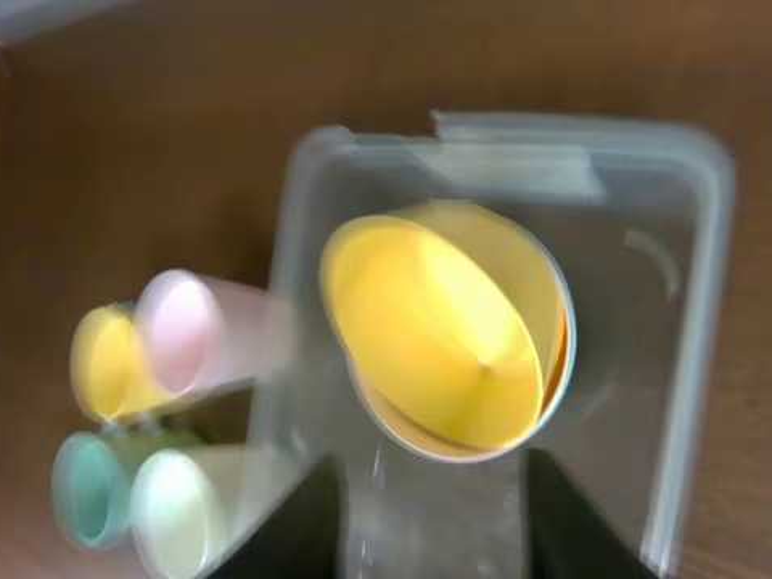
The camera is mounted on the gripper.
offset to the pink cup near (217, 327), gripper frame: left by 12.2 cm, then down by 7.9 cm, then forward by 19.9 cm
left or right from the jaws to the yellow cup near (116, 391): left
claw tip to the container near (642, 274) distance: 20.7 cm
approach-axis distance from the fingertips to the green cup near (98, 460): 22.8 cm
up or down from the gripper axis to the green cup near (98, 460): down
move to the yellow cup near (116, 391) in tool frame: left by 22.6 cm, then down by 15.6 cm, then forward by 24.1 cm
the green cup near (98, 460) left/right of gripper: left
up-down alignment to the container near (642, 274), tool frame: down by 3.2 cm
